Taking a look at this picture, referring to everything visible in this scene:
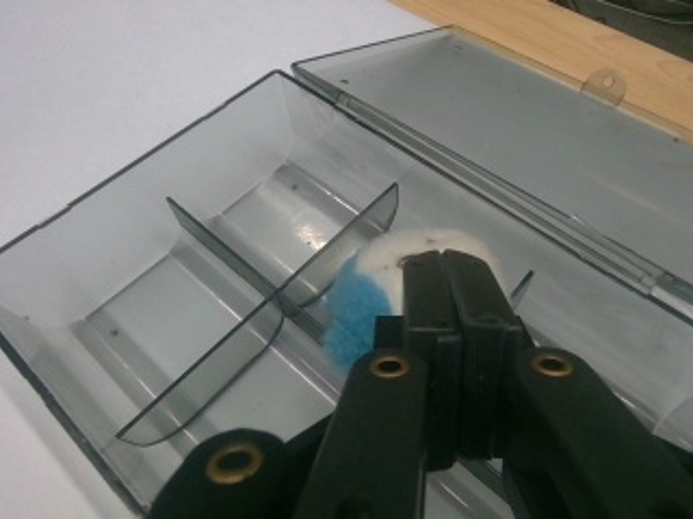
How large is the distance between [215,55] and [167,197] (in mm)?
131

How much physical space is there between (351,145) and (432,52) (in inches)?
4.18

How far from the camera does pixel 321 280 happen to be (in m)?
0.164

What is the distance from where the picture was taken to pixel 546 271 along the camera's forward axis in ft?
0.555

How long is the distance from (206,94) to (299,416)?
7.00 inches

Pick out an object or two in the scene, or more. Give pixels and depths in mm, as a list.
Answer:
- open box (61, 271): 163 mm
- blue-and-white ball (369, 299): 111 mm

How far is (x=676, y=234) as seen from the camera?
0.182m

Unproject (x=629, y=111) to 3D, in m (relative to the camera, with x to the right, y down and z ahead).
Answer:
(0.138, -0.073, 0.218)

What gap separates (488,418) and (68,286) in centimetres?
15.1

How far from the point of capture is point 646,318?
0.130 m

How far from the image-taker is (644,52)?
272 mm

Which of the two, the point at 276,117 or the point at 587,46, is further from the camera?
the point at 587,46

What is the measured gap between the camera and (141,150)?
0.233 meters

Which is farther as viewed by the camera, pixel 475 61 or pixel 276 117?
pixel 475 61

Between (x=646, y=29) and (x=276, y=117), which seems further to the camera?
(x=646, y=29)

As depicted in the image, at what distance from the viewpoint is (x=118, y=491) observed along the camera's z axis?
0.109m

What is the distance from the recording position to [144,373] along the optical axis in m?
0.170

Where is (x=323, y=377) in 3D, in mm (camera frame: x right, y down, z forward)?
(-7, 40, 162)
